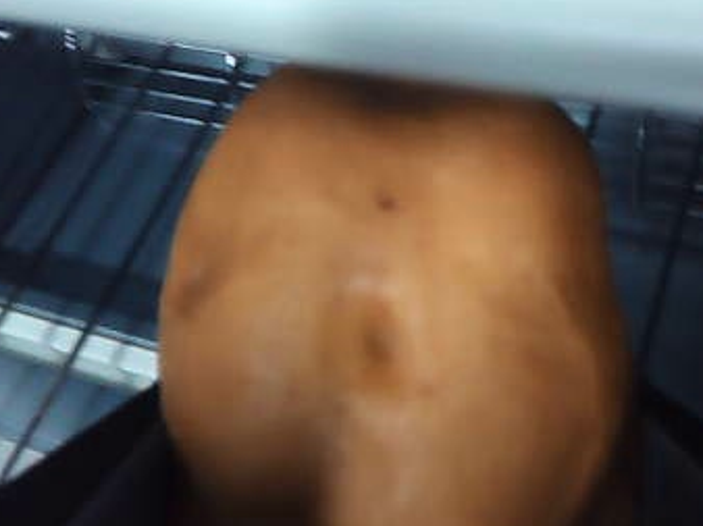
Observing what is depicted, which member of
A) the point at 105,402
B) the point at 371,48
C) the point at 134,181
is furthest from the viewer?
the point at 134,181

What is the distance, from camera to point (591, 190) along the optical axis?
105 mm

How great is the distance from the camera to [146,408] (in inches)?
4.60

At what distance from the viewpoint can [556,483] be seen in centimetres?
9.4

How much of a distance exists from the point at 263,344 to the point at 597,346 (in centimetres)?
3.5

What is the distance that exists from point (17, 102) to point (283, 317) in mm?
226

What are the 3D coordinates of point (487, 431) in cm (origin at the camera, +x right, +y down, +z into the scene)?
(1.3, 1.6, 9.1)

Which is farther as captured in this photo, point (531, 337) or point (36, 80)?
point (36, 80)

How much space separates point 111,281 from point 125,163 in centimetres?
4.7

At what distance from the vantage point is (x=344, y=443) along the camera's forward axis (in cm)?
9.2

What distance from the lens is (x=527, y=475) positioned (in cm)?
9.2

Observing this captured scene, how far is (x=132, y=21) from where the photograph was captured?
0.070 metres

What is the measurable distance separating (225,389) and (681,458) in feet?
0.170

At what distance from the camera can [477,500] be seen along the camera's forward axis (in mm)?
90

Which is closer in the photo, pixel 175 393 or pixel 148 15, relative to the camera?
pixel 148 15

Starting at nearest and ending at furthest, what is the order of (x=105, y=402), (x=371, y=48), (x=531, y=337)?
(x=371, y=48)
(x=531, y=337)
(x=105, y=402)

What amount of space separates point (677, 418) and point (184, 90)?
0.222 metres

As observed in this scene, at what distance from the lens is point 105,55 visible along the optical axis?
1.023 ft

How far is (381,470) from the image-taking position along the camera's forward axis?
9.1 centimetres

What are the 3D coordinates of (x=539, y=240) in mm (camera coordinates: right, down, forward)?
(19, -2, 96)

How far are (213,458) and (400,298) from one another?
2.6 cm

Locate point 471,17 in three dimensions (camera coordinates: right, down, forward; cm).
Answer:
(0.8, -1.6, 5.9)

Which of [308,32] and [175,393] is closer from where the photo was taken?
[308,32]
